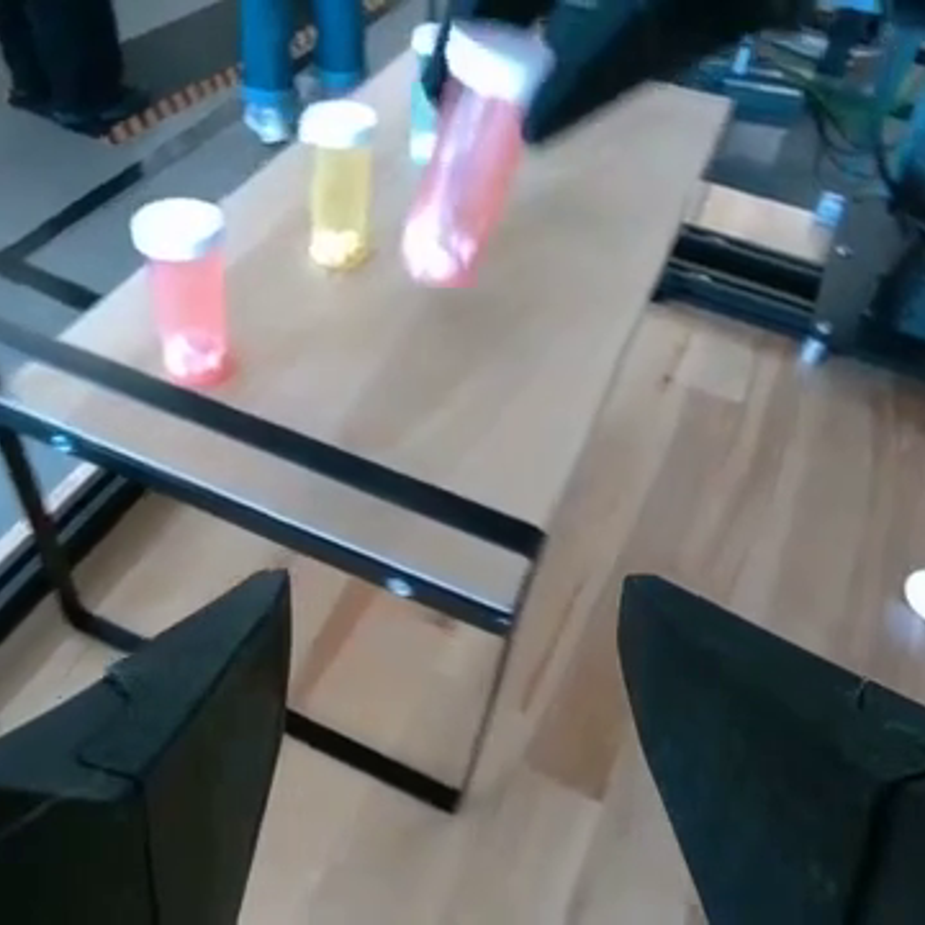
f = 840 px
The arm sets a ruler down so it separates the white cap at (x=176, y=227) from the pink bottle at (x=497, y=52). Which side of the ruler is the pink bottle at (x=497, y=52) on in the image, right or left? right
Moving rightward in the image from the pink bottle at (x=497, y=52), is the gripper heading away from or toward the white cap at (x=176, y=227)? away from
